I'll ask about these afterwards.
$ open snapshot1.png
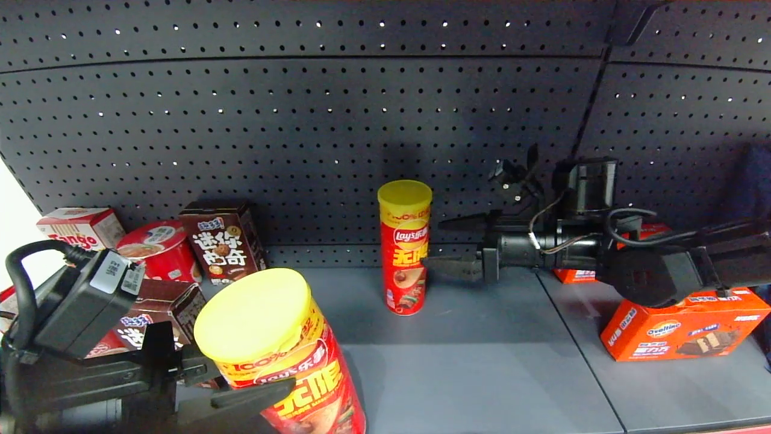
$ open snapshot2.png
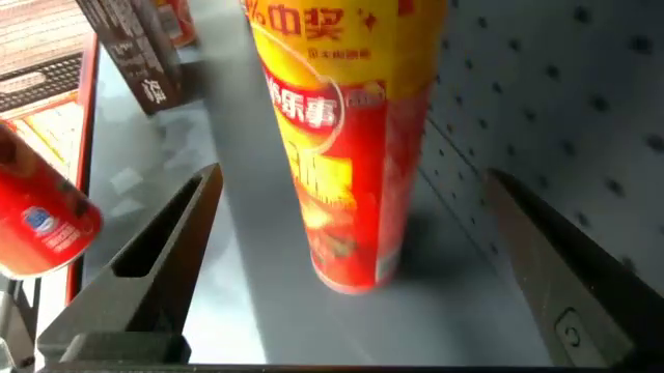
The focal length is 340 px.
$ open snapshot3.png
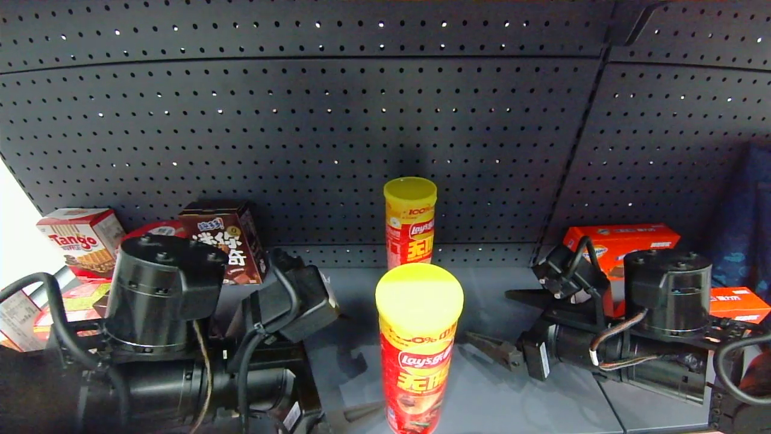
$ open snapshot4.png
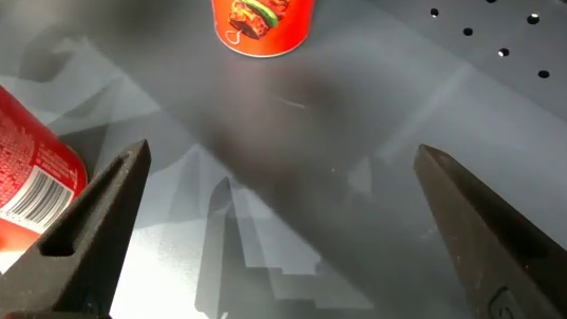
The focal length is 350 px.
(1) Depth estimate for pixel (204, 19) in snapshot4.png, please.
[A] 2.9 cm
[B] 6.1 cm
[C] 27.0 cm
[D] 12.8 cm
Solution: C
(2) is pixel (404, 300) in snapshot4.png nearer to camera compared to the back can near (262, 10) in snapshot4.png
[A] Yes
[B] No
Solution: A
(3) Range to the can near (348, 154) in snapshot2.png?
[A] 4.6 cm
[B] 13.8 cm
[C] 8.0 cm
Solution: B
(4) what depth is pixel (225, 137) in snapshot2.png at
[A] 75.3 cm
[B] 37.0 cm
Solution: B
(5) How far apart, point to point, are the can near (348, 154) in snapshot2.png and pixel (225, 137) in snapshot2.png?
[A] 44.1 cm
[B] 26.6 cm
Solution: B
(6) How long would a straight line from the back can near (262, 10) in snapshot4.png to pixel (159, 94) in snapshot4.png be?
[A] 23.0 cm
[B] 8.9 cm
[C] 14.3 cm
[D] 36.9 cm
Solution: B
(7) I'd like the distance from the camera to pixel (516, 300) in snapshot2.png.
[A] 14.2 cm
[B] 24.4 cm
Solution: B
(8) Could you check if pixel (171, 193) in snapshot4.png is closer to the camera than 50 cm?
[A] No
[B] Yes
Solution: B
